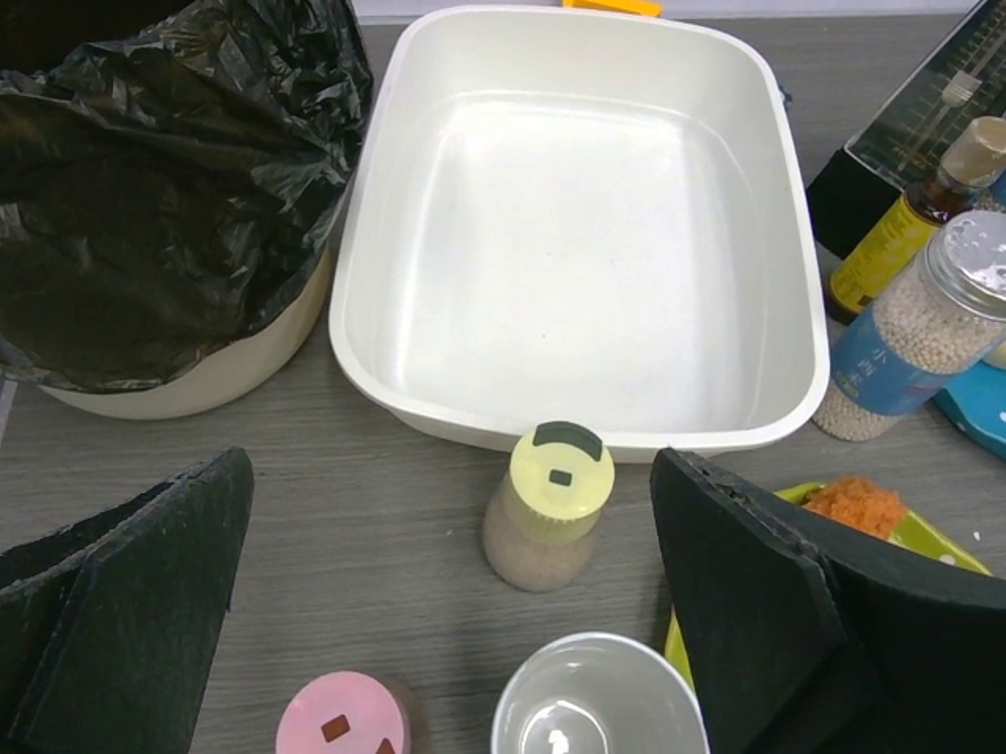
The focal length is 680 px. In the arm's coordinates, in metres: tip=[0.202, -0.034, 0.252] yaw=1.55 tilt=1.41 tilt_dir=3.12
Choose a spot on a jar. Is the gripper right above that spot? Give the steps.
Jar: pixel (981, 281)
Where the gripper would land: (452, 648)
Error right in the image ≈ 0.237 m
Error up in the image ≈ 0.134 m
Image right, in the arm's axes = (cos(yaw), sin(yaw)) = (cos(1.55), sin(1.55)) = (0.021, 1.000)
Image up, in the arm's axes = (-sin(yaw), cos(yaw)) = (-1.000, 0.021)
Move = error right * image right + error up * image up = 0.237 * (0.021, 1.000) + 0.134 * (-1.000, 0.021) = (-0.129, 0.240) m
Goal = tip + move = (0.202, -0.034) + (-0.129, 0.240) = (0.073, 0.206) m
Distance to move = sqrt((-0.129)^2 + 0.240^2) = 0.272 m
Lined up (within 0.02 m)? 0.272 >= 0.02, so no
